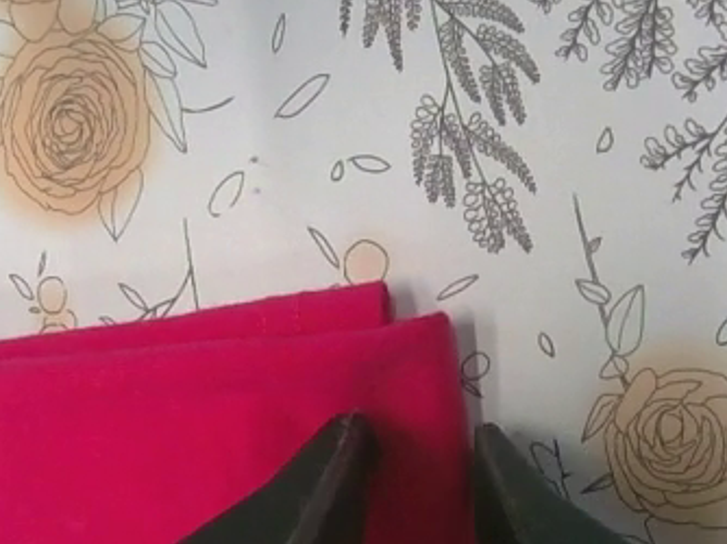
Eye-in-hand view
What depth does the camera see the red t-shirt at (70, 436) at? Answer in cm. Number only.
Answer:
16.2
Pixel (249, 233) or pixel (318, 481): which one is nearer the camera?
Answer:
pixel (318, 481)
What distance separates pixel (227, 155) from the camera? Answer in cm. Number only.
Answer:
17.4
